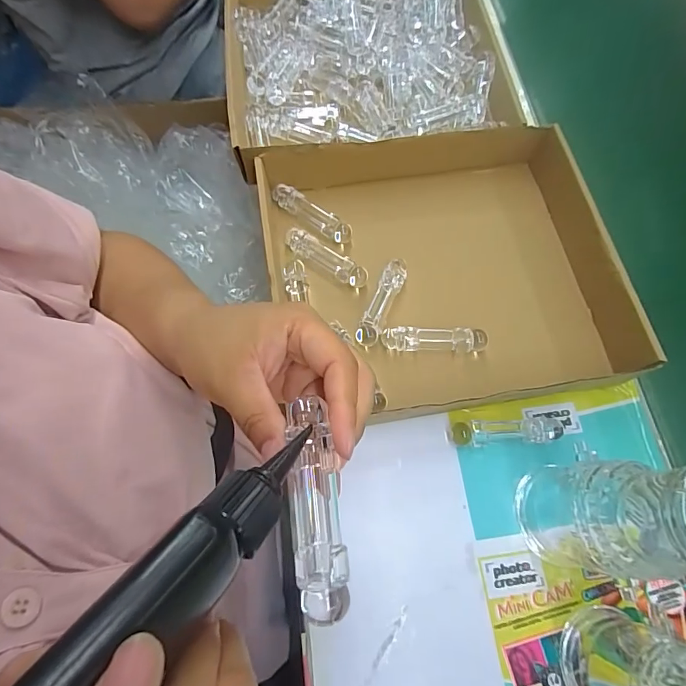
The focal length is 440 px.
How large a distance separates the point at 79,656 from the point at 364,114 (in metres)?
0.534

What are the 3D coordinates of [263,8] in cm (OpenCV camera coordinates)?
(-10.0, -42.0, 54.7)

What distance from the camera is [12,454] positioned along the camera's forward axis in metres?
0.206

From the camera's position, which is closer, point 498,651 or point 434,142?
point 498,651

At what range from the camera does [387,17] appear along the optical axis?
511mm

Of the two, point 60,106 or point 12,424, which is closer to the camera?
point 12,424

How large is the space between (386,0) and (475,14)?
0.126 metres

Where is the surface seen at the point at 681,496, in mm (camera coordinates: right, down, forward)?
(189, 86, 243)

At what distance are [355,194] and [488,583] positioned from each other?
1.302ft

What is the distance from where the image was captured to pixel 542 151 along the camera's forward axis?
1.541 ft

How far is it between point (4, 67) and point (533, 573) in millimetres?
2247

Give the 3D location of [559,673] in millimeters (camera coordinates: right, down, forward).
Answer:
(164, 250, 331)

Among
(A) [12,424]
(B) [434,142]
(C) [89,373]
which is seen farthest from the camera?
(B) [434,142]

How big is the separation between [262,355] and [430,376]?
23.3 cm

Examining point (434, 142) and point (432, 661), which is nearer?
point (432, 661)

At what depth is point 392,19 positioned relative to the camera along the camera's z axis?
510mm

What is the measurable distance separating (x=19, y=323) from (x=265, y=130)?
14.20 inches

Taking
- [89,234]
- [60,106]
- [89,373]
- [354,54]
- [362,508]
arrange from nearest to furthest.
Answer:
[89,373], [89,234], [362,508], [354,54], [60,106]

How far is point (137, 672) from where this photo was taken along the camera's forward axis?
0.103 meters

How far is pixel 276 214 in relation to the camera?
46.3cm

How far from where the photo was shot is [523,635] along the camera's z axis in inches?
13.33

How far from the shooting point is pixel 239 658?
0.477ft

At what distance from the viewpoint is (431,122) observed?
46.5 centimetres
